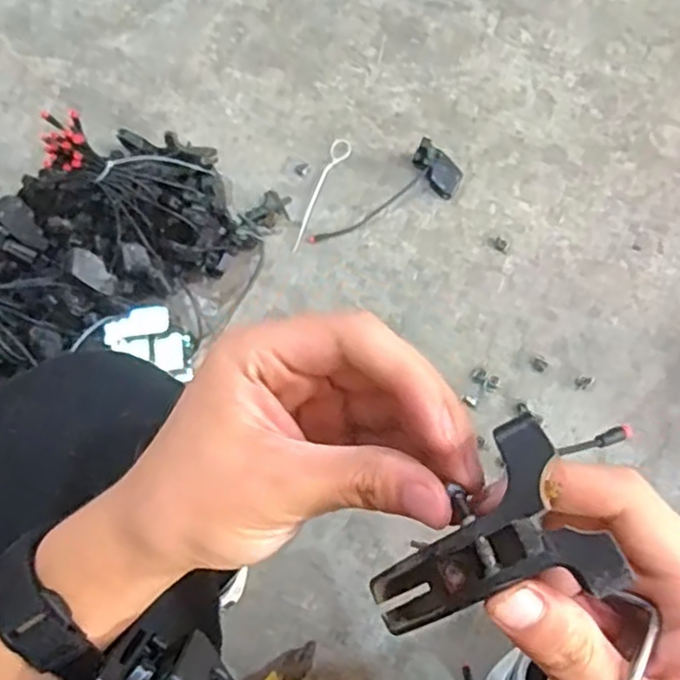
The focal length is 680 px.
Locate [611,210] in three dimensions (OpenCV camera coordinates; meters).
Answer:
(0.374, -0.177, 0.948)

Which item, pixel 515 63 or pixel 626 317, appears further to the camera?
pixel 515 63

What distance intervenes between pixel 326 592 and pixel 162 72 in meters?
0.79

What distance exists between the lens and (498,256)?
3.059 ft

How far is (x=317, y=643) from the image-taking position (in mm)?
770

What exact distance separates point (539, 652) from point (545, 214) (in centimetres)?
84.4

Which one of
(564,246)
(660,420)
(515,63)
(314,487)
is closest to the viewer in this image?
(314,487)

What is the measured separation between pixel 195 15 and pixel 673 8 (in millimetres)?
720

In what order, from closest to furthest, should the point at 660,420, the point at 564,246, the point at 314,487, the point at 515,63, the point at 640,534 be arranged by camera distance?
1. the point at 640,534
2. the point at 314,487
3. the point at 660,420
4. the point at 564,246
5. the point at 515,63

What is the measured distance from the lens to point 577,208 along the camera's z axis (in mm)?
952

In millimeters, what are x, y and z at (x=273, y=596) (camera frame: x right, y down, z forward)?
(-80, 309, 797)

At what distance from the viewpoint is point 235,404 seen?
0.21 meters

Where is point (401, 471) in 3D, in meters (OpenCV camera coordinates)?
(0.018, 0.038, 0.192)

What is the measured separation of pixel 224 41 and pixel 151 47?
4.33 inches

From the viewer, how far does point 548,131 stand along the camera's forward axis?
0.99 metres

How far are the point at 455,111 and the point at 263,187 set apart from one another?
0.30m

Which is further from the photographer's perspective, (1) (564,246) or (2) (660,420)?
(1) (564,246)

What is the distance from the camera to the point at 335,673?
75.7cm

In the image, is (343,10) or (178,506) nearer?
(178,506)

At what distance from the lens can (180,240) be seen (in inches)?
36.40

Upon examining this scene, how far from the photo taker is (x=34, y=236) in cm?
91.8

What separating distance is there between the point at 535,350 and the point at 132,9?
31.37 inches

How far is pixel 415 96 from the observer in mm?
1022
